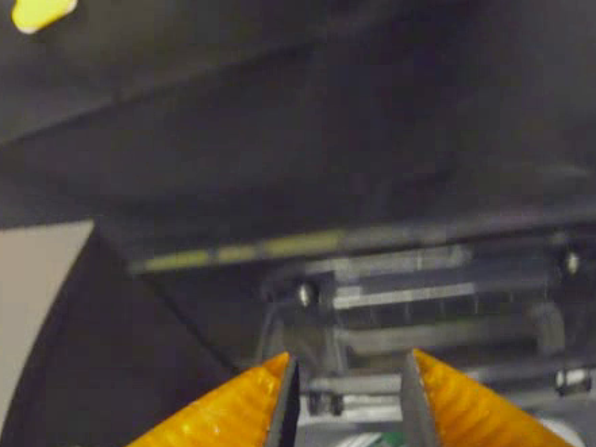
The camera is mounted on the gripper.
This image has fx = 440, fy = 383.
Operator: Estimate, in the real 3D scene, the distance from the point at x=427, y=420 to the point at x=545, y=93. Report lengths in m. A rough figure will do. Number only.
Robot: 0.62
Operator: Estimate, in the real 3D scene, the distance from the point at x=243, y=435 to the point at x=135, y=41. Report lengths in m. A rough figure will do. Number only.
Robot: 0.55
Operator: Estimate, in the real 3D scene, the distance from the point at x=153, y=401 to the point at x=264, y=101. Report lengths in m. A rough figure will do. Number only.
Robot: 0.45
